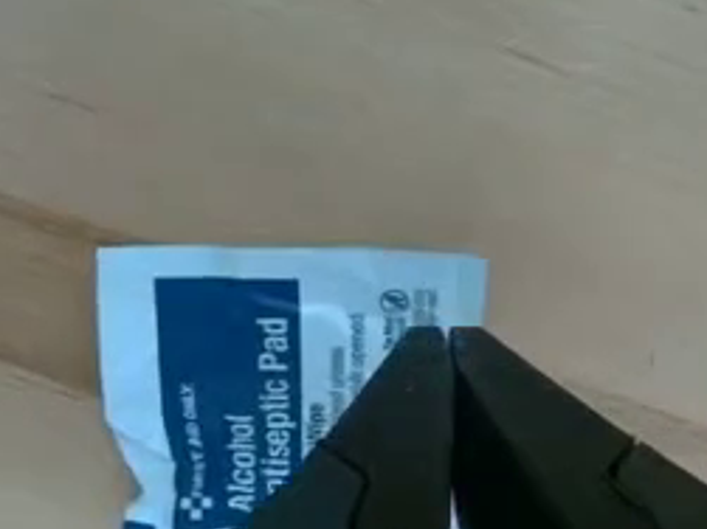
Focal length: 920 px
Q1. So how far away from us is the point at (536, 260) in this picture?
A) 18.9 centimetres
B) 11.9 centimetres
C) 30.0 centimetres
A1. B

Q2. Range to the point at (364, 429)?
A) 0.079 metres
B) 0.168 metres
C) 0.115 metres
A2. A

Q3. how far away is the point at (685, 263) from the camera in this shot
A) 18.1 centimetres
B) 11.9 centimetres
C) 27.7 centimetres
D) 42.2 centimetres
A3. B

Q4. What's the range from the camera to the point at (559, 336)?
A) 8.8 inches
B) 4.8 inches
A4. B

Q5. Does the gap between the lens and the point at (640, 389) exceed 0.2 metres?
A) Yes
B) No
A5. B

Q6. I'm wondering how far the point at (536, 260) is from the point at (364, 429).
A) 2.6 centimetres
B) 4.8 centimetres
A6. B

